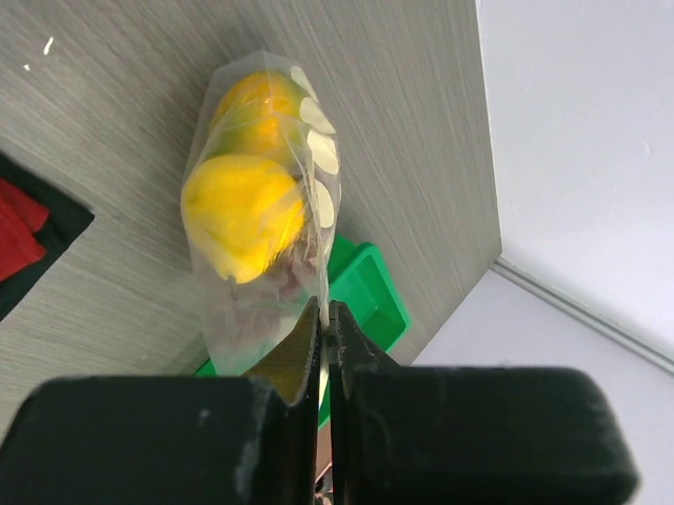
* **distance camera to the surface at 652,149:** 18.3 inches
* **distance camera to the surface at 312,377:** 3.1 inches
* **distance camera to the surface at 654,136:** 17.7 inches
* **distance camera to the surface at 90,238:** 12.1 inches
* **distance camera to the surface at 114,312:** 13.9 inches
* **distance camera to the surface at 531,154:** 24.3 inches
